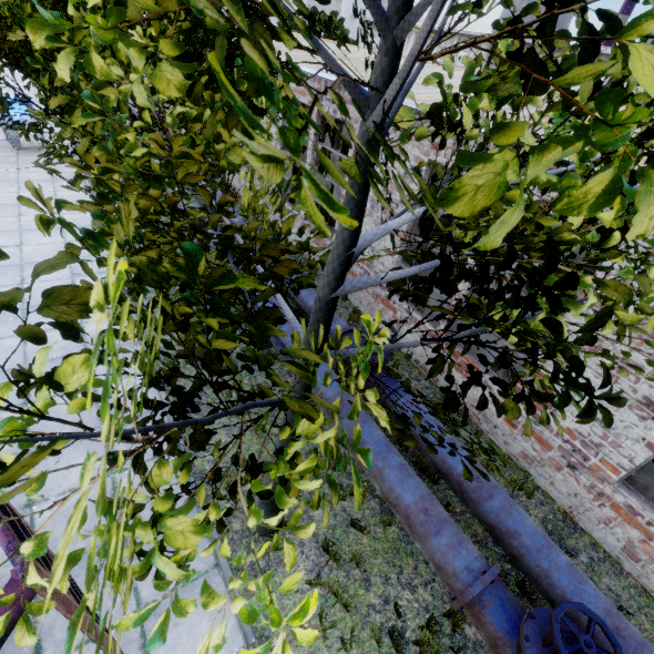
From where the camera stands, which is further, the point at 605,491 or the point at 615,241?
the point at 605,491

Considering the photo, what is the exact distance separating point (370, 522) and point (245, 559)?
457cm

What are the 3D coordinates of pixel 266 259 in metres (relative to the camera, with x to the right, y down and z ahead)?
(-0.48, -0.54, 2.88)

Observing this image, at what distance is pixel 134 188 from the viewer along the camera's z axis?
7.07 feet

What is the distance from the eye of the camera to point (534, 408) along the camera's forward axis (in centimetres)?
199

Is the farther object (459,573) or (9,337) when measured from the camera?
(9,337)

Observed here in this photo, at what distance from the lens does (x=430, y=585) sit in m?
5.01

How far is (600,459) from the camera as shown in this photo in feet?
18.3

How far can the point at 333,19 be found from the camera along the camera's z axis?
5933cm

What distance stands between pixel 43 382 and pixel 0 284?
33.0ft

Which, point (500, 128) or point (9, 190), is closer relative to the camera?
point (500, 128)

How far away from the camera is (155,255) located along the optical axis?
272 centimetres

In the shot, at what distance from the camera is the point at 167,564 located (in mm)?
1561

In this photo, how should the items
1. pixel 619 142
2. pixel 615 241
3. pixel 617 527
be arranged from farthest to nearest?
pixel 617 527 → pixel 615 241 → pixel 619 142

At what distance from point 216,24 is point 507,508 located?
18.9ft

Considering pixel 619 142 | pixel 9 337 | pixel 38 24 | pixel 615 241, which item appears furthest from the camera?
pixel 9 337

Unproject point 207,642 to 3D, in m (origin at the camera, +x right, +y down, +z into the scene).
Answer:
(-0.48, 1.28, 1.42)

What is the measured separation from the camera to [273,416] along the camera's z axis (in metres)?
6.86

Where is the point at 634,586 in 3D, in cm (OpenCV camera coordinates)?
(483, 408, 542)

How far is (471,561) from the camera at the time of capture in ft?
13.6

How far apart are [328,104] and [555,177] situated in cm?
892

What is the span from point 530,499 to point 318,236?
6089 millimetres

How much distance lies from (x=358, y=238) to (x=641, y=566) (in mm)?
7066
